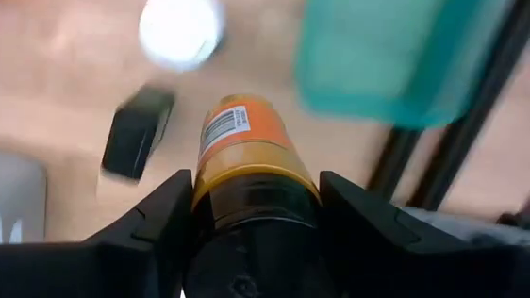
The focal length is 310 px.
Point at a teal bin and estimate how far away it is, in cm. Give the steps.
Location: (405, 14)
Opposite edges: (299, 43), (490, 43)
Size in pixels = 490 − 299 = 191 px
True size ≈ 16.8 cm
Distance = focal length × true size / size in pixels = 310 × 16.8 / 191 = 27.3 cm
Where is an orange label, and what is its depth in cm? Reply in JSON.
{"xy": [243, 120], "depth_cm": 11.4}
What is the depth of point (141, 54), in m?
0.277
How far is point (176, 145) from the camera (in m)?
0.309
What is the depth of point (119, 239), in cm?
6.0
